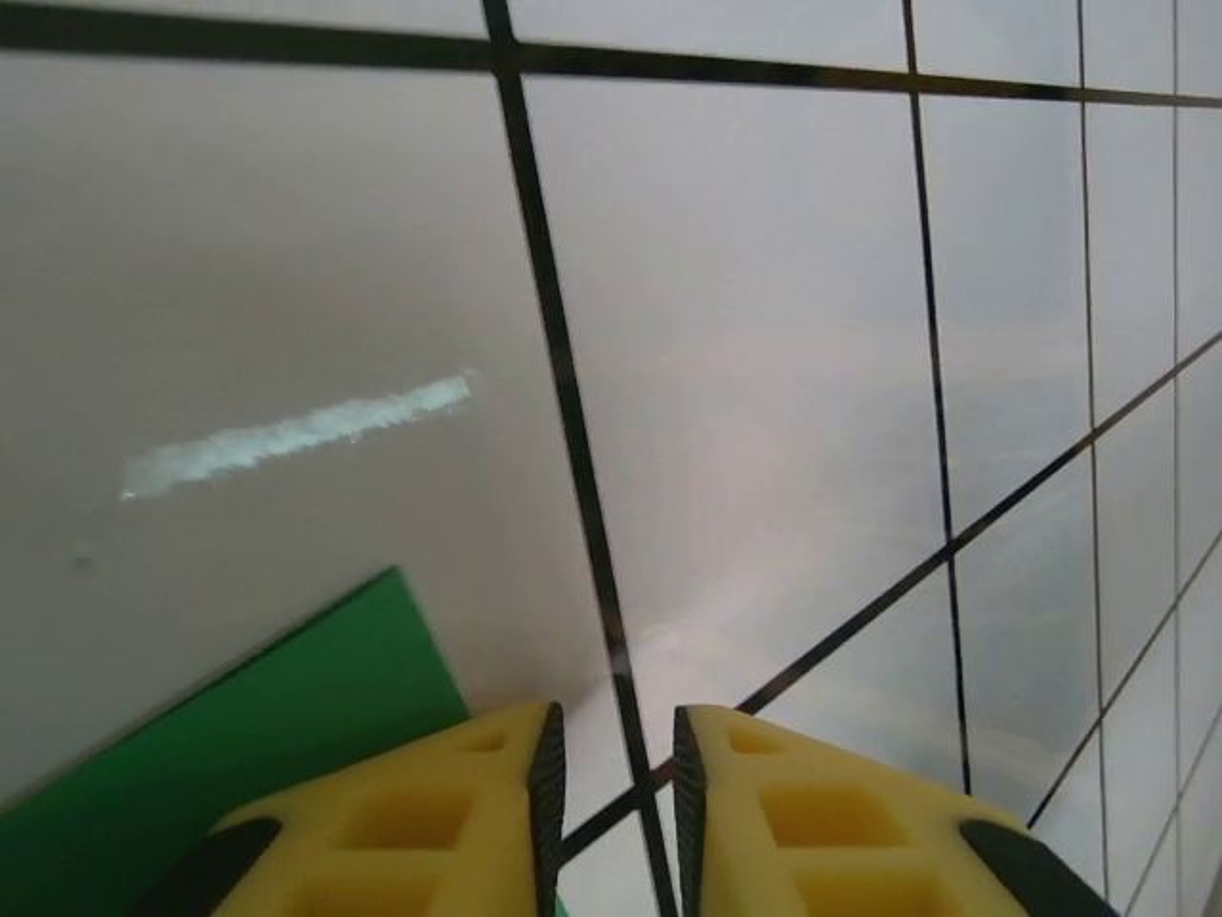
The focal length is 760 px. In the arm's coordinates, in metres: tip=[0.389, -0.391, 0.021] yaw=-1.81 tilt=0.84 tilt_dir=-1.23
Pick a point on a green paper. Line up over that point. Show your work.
Green paper: at (354, 686)
Spot straight below the gripper: (568, 716)
Offset right in the image ≈ -0.030 m
Offset up in the image ≈ 0.011 m
Image right, in the arm's axes = (cos(yaw), sin(yaw)) = (cos(-1.81), sin(-1.81)) = (-0.237, -0.972)
Image up, in the arm's axes = (-sin(yaw), cos(yaw)) = (0.972, -0.237)
Move = offset right × image right + offset up × image up = -0.030 × (-0.237, -0.972) + 0.011 × (0.972, -0.237) = (0.018, 0.027) m
Target = tip + move = (0.389, -0.391) + (0.018, 0.027) = (0.407, -0.364) m
Length of the move = √(0.018² + 0.027²) = 0.032 m
Already lined up (within 0.02 m)? 0.032 ≥ 0.02, so no
